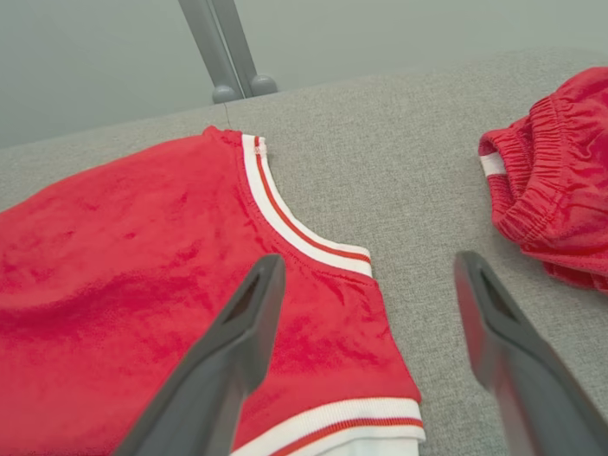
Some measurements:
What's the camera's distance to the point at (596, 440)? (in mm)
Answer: 57 mm
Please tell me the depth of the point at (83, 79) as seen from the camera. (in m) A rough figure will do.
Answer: 0.66 m
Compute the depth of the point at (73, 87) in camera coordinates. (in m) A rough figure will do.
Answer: 0.67 m
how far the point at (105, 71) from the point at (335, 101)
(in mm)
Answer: 446 mm
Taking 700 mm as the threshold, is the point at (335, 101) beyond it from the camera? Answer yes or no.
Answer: no
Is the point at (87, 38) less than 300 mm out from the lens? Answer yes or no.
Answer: no
